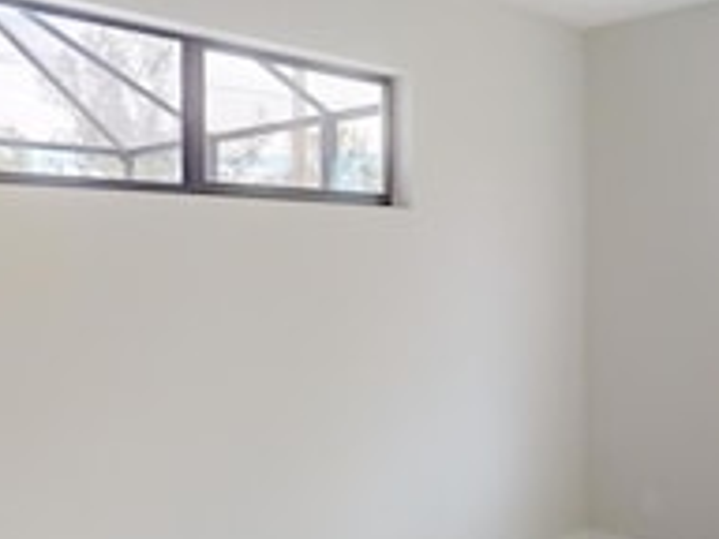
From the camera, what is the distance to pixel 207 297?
3.27m

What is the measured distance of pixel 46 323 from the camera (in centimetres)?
295

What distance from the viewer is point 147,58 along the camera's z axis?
10.8 feet

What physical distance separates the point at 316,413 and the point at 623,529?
1794 millimetres

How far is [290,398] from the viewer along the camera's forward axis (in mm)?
3458

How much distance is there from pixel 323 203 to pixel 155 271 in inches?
27.8

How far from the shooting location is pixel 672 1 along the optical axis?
398 cm

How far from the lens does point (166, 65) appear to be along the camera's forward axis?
131 inches

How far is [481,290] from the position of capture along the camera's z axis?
4078 millimetres

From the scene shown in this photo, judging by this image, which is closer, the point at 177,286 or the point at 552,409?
the point at 177,286

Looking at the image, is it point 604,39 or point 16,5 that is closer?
point 16,5

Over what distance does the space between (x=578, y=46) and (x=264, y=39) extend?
1.81 m

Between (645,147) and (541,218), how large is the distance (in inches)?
24.0

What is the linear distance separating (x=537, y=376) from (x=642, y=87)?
1481 mm

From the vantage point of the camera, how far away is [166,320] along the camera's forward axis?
3181mm

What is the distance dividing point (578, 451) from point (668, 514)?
23.4 inches

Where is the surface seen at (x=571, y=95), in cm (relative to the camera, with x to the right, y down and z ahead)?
(109, -87, 448)

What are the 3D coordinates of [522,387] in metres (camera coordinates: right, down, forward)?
(0.81, 0.57, 4.24)

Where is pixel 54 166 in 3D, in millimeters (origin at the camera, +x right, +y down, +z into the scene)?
(-849, -293, 3086)

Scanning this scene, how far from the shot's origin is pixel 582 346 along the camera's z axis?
4.51 metres
